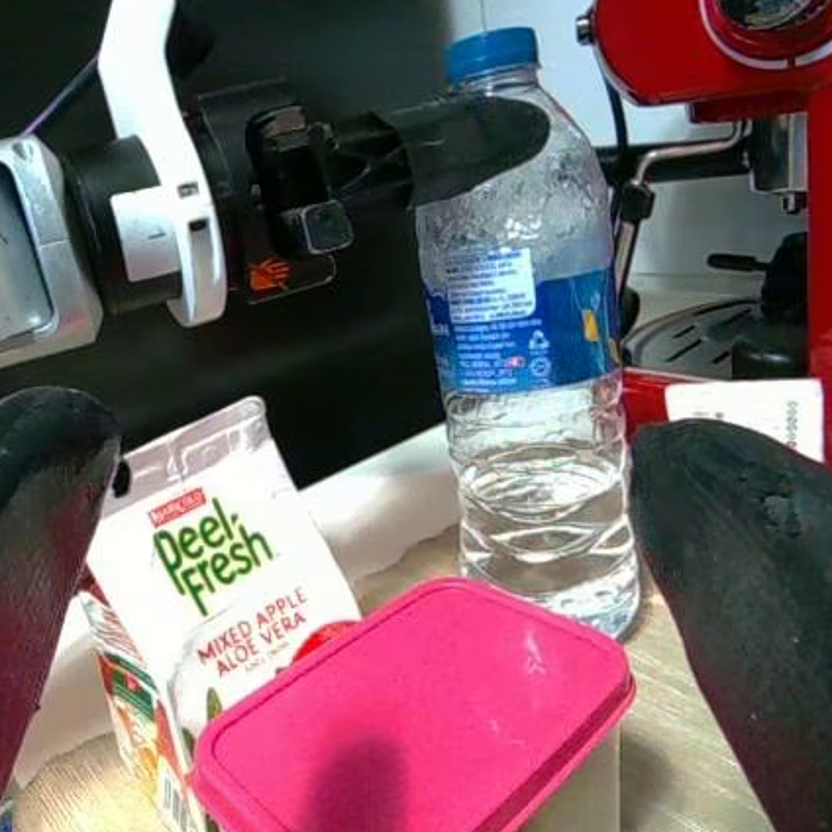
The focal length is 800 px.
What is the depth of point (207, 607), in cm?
23.3
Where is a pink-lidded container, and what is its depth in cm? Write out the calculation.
Position in the image: (418, 715)
Opposite edges: (224, 710), (626, 710)
Size in the image = 626 − 224 = 402 px
Actual size ≈ 9.6 cm
Distance from the camera = focal length × actual size ÷ size in the image = 800 × 9.6 ÷ 402 = 19.1 cm
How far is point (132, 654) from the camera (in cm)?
22.5
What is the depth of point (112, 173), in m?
0.207
